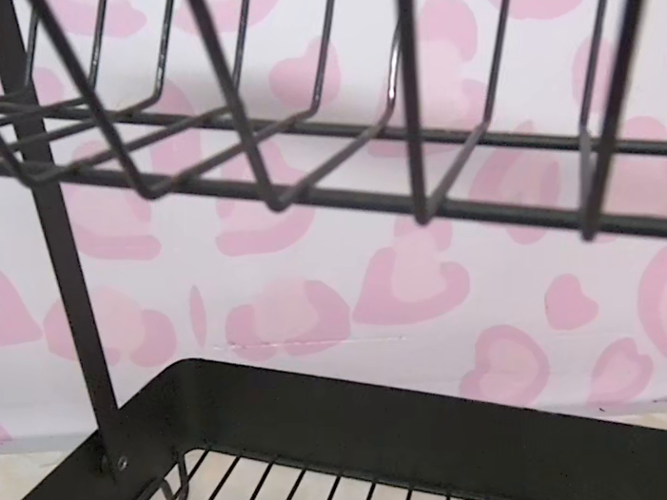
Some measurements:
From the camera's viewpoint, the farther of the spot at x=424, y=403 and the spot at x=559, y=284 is the spot at x=559, y=284.
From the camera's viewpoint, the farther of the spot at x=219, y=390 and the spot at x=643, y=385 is the spot at x=643, y=385.
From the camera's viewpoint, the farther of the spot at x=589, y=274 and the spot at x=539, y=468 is the spot at x=589, y=274.
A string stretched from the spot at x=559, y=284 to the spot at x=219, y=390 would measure 21.1 cm.
